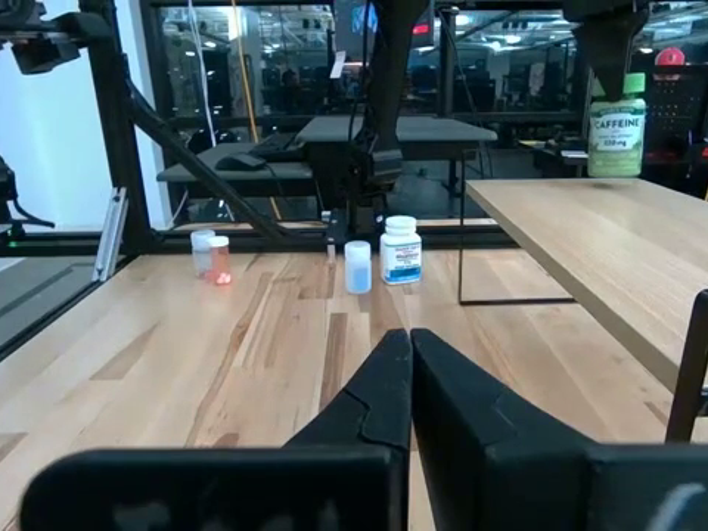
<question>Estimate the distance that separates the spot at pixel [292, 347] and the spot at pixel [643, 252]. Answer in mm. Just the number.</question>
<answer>319</answer>
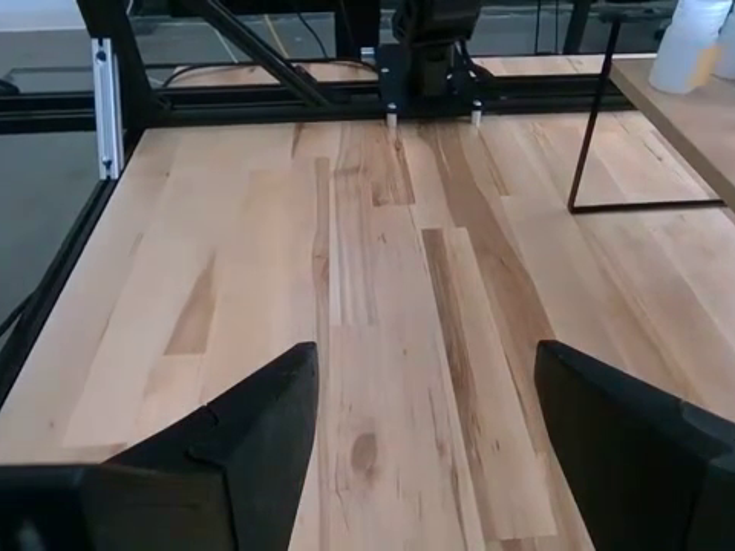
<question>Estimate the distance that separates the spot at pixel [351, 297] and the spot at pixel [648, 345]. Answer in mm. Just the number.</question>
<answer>235</answer>
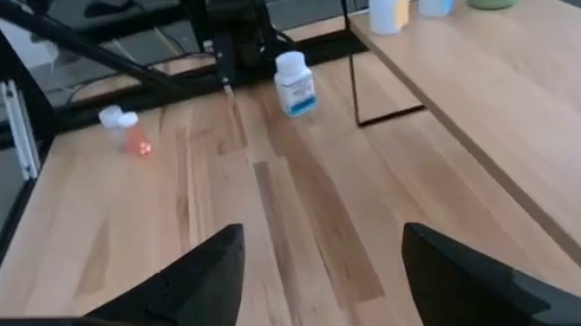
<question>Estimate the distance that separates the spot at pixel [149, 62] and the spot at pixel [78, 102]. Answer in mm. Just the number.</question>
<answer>223</answer>
